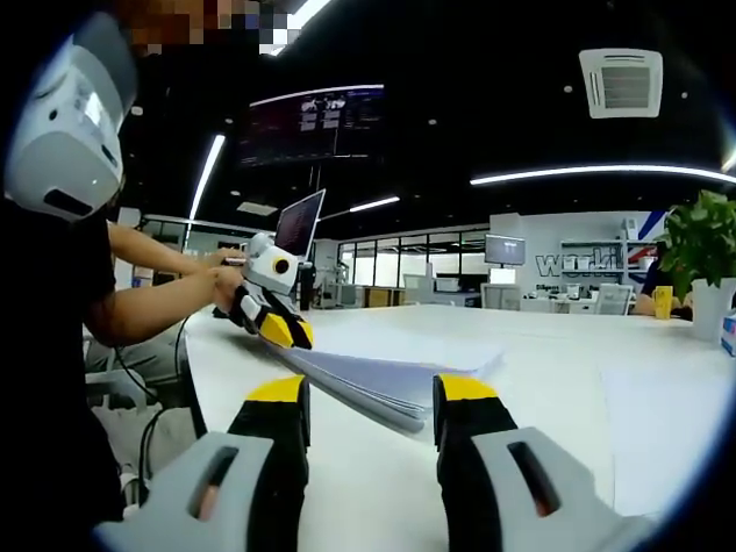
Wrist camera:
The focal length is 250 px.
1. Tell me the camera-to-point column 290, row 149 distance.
78.7 centimetres.
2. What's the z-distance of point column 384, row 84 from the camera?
72.2 centimetres.
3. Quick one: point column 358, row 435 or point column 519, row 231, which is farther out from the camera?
Point column 519, row 231.
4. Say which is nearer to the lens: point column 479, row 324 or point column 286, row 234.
Point column 479, row 324.
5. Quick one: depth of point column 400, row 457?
11.7 centimetres.
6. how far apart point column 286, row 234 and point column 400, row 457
85.2 centimetres.
